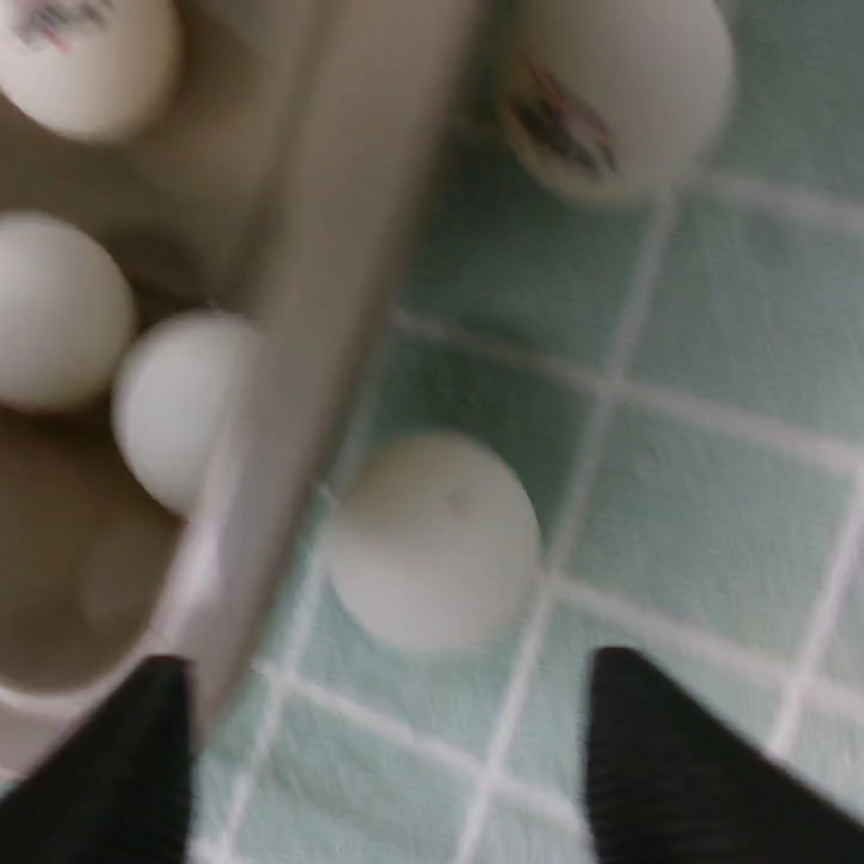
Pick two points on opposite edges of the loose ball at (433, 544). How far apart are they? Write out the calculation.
Physical span ≈ 4.3 cm
Edge pixels: (359, 471), (513, 624)
Apparent span = √((513 − 359)² + (624 − 471)²) = 217 px
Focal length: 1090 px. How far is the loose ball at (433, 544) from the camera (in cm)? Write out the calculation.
Depth = focal length × physical span ÷ apparent span = 1090 × 4.3 ÷ 217 = 21.6 cm
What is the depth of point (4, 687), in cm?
15.6
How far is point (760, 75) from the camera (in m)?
0.203
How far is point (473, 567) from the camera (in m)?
0.204
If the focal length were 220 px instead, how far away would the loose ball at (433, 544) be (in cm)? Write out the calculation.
Depth = focal length × physical span ÷ apparent span = 220 × 4.3 ÷ 217 = 4.4 cm
